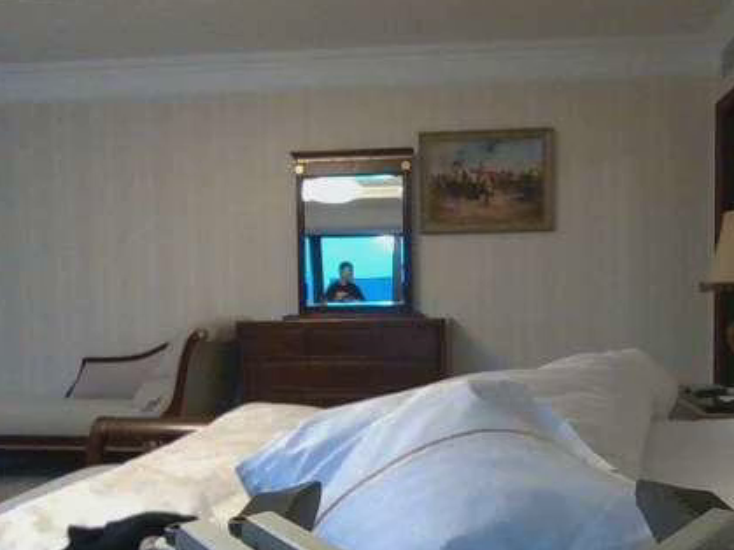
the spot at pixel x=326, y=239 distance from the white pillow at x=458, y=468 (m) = 3.51
